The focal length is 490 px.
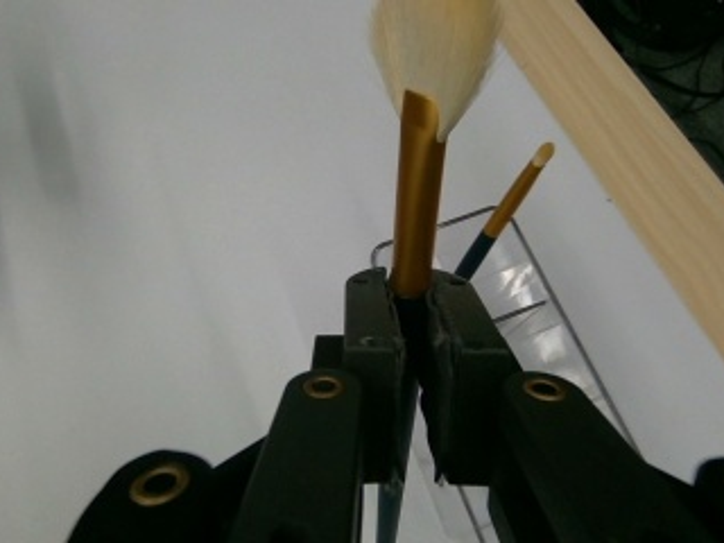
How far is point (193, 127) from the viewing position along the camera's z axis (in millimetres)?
337

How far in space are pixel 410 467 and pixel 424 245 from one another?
200 mm

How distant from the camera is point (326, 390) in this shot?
7.4 cm

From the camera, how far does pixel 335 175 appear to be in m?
0.326

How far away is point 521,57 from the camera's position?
1.297ft

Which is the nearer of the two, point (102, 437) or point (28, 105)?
point (102, 437)

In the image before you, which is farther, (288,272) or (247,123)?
(247,123)

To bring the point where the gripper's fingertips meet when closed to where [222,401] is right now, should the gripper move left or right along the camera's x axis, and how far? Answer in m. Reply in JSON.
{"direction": "left", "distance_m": 0.084}

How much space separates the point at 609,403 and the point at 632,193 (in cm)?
16.5

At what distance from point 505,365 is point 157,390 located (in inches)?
9.61

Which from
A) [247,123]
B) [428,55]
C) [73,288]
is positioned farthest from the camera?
[247,123]

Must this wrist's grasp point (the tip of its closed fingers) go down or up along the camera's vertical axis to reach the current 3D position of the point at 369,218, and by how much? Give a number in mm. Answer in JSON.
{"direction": "up", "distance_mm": 40}

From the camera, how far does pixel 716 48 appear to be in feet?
5.042

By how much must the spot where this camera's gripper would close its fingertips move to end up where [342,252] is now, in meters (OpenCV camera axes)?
(-0.019, -0.018, 0.193)

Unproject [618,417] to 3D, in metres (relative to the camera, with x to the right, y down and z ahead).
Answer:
(0.144, 0.082, 0.276)

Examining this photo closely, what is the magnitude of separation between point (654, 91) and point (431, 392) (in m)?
1.719

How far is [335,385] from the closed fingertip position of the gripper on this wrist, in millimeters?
42

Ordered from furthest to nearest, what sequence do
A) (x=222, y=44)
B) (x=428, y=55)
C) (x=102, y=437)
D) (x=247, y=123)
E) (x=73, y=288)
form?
(x=222, y=44), (x=247, y=123), (x=73, y=288), (x=102, y=437), (x=428, y=55)

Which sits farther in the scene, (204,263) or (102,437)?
(204,263)

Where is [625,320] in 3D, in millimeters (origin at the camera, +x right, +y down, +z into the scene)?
(159, 29, 298)

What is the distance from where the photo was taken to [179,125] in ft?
1.108

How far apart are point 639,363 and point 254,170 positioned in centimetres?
26.5

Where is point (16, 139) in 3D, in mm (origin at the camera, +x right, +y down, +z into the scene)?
(-236, -91, 330)

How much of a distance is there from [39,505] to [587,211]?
361 millimetres

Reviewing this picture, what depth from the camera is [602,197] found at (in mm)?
330

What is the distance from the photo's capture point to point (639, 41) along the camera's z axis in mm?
1495

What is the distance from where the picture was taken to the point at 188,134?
335mm
